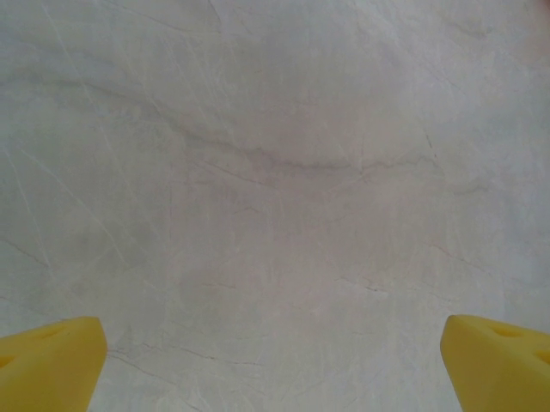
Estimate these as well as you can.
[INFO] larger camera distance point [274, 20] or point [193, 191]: Point [274, 20].
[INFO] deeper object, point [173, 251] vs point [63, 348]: Point [173, 251].
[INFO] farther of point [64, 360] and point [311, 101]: Point [311, 101].
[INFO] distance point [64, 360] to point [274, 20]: 19.6 centimetres.
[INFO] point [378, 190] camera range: 21.6 centimetres.
